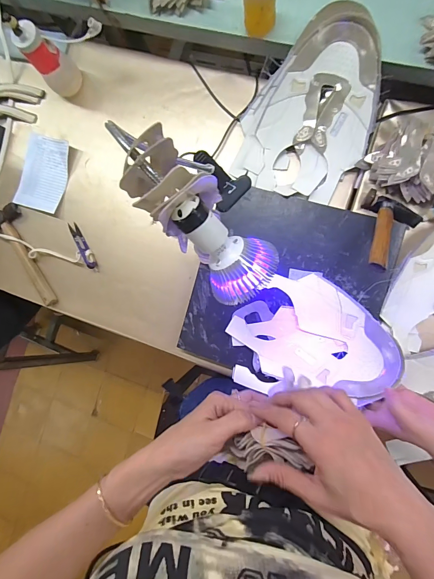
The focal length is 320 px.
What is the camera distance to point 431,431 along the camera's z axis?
0.402m

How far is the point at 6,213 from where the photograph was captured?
0.640 m

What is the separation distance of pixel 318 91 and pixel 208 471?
57.5cm

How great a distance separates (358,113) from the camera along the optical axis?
1.659ft

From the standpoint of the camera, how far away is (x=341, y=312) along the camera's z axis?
1.673 ft

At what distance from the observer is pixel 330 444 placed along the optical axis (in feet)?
0.854

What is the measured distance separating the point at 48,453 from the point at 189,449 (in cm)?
144.8

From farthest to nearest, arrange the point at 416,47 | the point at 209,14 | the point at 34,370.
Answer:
the point at 34,370 > the point at 209,14 > the point at 416,47

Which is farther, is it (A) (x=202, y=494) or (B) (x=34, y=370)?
(B) (x=34, y=370)

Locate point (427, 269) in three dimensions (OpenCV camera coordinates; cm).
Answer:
(33.2, -3.1, 50.6)

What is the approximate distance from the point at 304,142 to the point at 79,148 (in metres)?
0.430

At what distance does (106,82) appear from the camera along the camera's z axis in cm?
63.5

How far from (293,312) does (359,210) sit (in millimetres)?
205

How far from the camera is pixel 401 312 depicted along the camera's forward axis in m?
0.517

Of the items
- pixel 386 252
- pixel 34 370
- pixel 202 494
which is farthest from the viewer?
pixel 34 370

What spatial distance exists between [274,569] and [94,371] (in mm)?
1316

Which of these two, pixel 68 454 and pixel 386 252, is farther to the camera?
pixel 68 454

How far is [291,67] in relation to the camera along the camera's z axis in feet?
1.664

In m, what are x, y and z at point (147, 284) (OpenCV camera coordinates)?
(-0.135, -0.010, 0.620)

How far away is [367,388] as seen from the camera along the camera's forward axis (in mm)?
456

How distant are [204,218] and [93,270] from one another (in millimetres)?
379

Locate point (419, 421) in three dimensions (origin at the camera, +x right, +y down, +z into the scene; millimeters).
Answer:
(257, 167, 407)

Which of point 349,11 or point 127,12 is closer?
point 349,11
